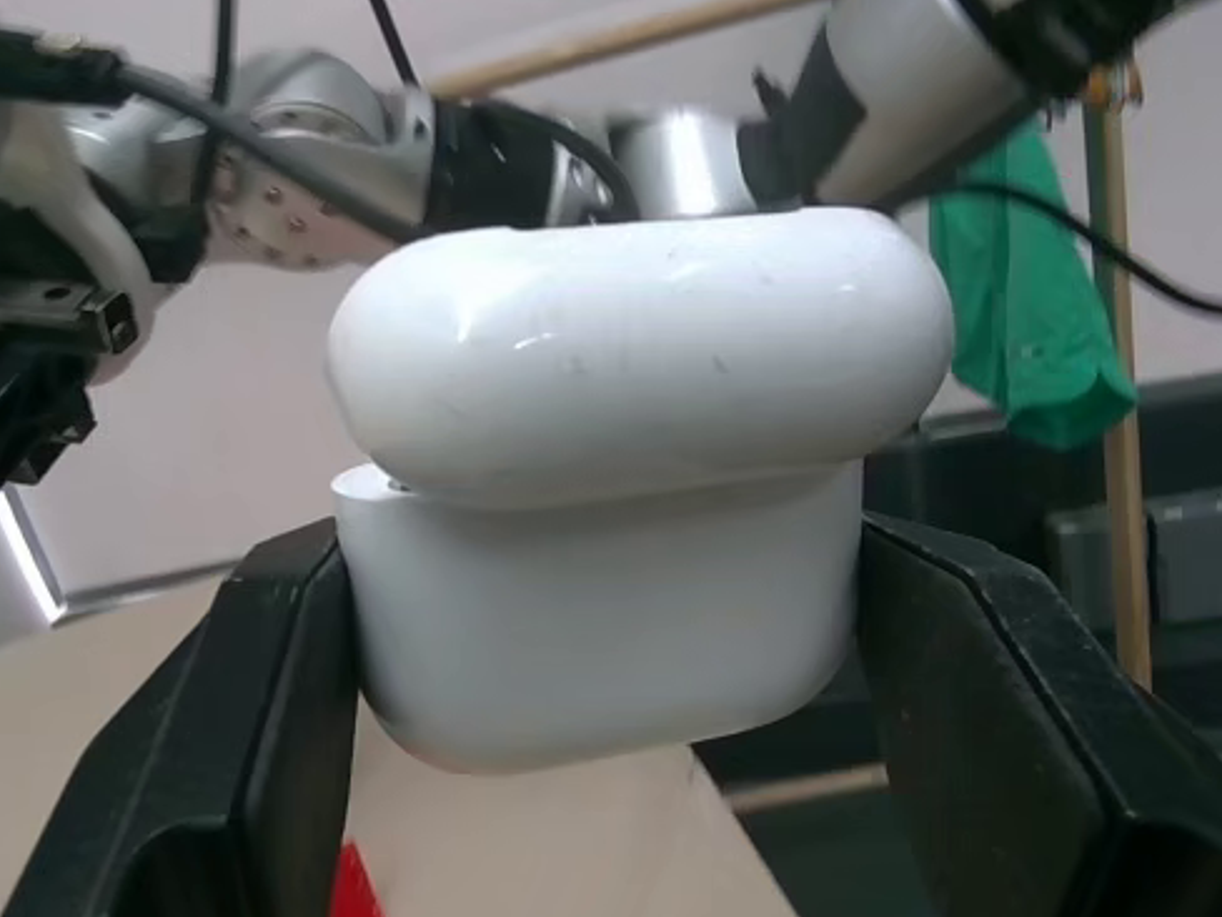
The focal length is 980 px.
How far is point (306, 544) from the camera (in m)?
0.092
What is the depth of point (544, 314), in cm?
7.1
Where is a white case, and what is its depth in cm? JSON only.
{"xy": [624, 482], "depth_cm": 7.7}
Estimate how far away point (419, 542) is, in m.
0.083
